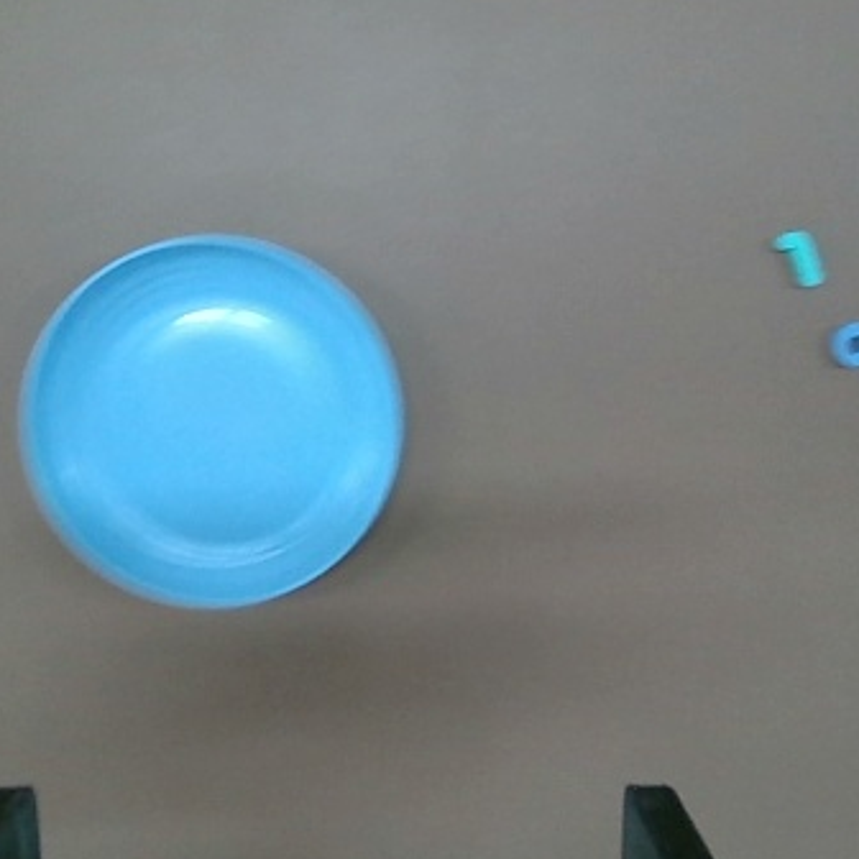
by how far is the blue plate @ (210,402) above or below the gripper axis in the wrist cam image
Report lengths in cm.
According to the wrist camera, the blue plate @ (210,402) sits relative to the claw's center line at 4.5 cm up.
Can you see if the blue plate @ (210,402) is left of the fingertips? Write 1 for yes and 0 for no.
1
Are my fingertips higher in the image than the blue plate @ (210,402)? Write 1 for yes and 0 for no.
0.
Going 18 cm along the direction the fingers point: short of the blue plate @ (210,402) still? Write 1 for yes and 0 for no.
1
